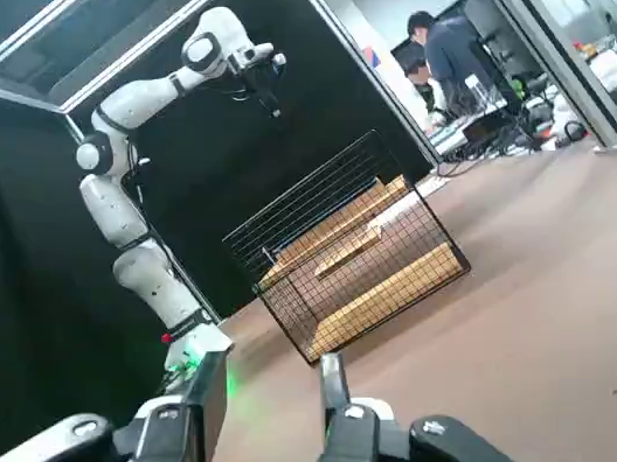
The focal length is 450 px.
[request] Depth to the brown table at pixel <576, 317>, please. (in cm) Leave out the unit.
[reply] 40.4
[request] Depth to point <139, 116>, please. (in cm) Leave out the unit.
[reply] 114.2
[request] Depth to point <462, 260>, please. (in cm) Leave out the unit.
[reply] 68.0
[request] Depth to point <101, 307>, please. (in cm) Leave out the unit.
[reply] 126.2
